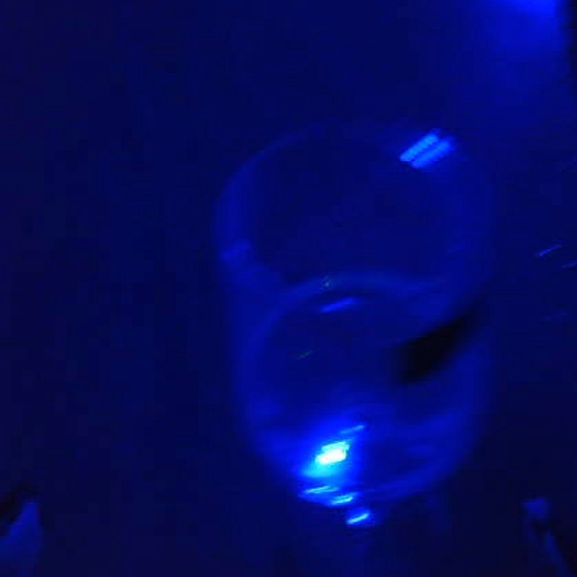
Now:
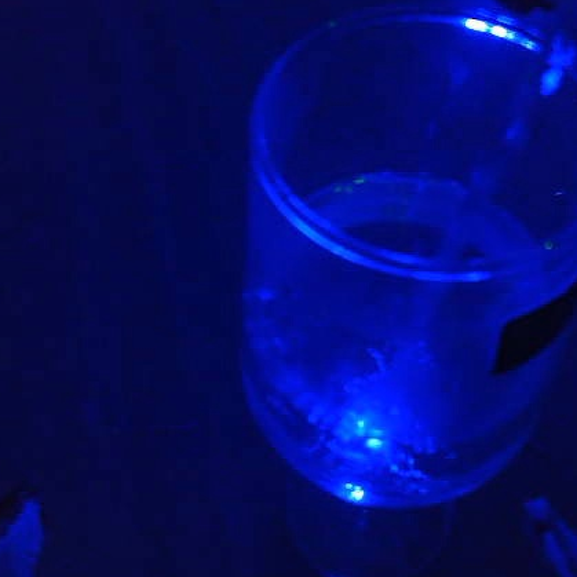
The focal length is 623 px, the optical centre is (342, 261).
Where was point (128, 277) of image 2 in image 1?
[158, 330]
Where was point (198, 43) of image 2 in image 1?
[224, 123]
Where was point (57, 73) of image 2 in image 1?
[101, 153]
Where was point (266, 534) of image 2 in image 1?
[273, 559]
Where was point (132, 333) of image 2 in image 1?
[160, 380]
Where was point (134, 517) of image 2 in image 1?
[158, 542]
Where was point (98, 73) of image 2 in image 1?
[136, 152]
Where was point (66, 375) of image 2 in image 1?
[103, 417]
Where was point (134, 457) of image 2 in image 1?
[159, 490]
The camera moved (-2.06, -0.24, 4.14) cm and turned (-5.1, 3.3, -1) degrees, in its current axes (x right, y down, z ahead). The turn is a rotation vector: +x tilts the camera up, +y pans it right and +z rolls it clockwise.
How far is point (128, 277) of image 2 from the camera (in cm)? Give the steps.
Match in image 1: (158, 330)
Lens distortion: small
With the camera's turn undone = (158, 330) rotated by (5.1, -3.3, 1) degrees = (119, 271)
Disparity in x = 119 − 128 = -9 px, too small to triangulate
Depth by eye ≈ 34.9 cm
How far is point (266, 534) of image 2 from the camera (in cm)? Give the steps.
Match in image 1: (273, 559)
Lens distortion: small
With the camera's turn undone = (273, 559) rotated by (5.1, -3.3, 1) degrees = (235, 494)
Disparity in y = 494 − 534 = -40 px
Pixels from centre = 494 − 261 = 233 px
Depth = (focal length × move down − pixels from centre × move ahead) / disparity = (623 × (-0.24) − 233 × 4.14) / (-40) = (-149.52 − 964.62) / (-40) = -1114.14 / (-40) = 27.9 cm
